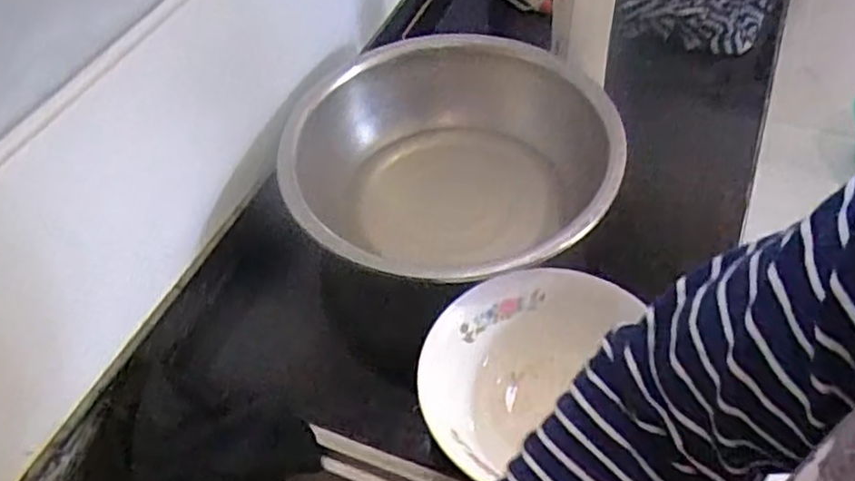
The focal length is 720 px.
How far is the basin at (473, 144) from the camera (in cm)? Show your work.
Edge pixels: (275, 159), (627, 159)
Real size ≈ 38.5 cm
Apparent size = 627 - 275 = 352 px
Depth = focal length * real size / apparent size = 720 * 38.5 / 352 = 78.8 cm
